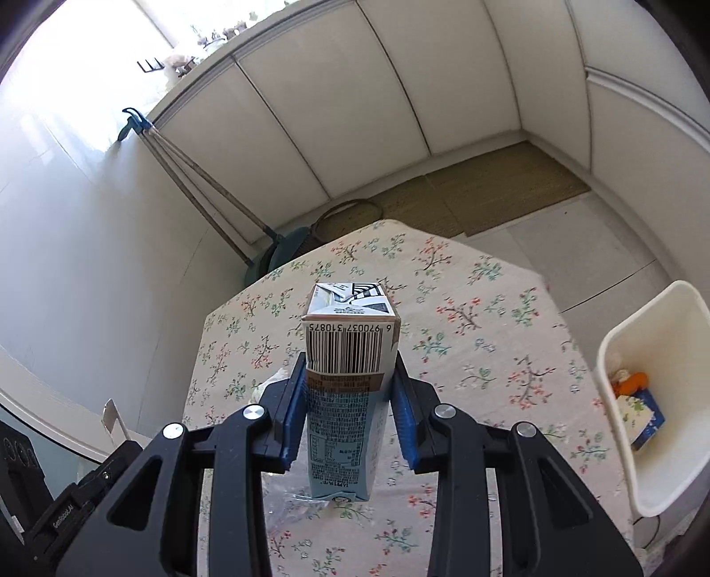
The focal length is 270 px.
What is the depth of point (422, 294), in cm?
34.7
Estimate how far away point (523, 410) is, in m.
0.207
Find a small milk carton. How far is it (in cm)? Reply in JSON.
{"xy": [351, 321], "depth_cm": 9.1}
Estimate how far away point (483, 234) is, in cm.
68.3
